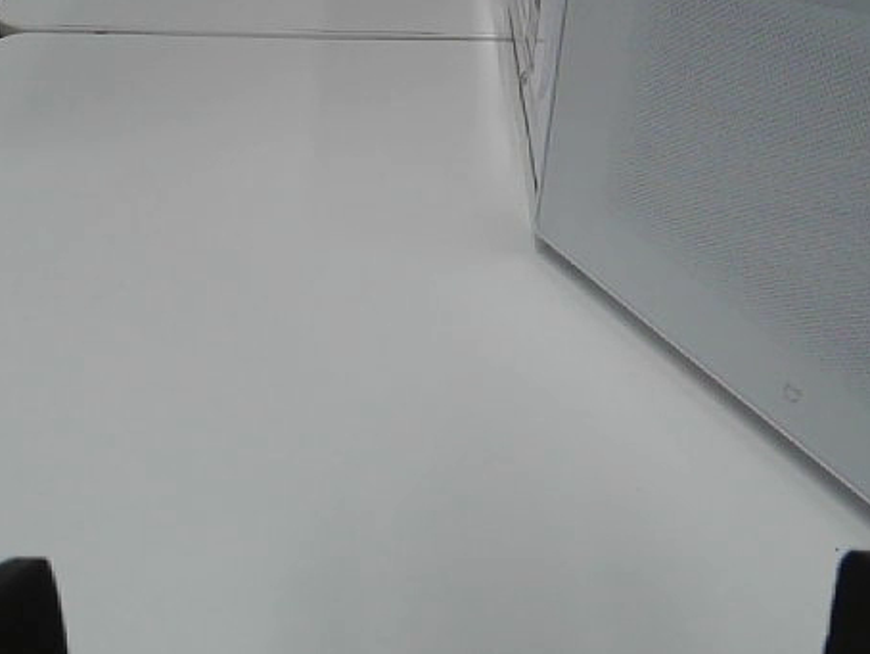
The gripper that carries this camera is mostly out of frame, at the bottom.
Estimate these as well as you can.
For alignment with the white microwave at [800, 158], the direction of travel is right.
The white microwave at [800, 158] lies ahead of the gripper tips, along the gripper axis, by 0.262 metres.
